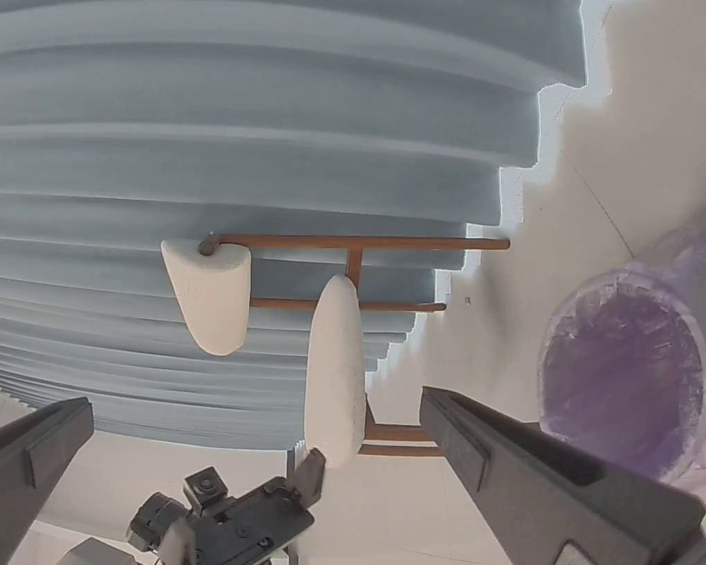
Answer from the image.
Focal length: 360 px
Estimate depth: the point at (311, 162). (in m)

approximately 0.716 m

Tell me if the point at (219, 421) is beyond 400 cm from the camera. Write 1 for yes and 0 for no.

0

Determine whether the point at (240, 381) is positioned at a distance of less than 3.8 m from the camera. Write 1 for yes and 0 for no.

1

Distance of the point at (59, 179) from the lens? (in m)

approximately 0.577 m

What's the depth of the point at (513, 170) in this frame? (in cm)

approximately 83.3 cm

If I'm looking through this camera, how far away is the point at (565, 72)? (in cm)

approximately 54.0 cm

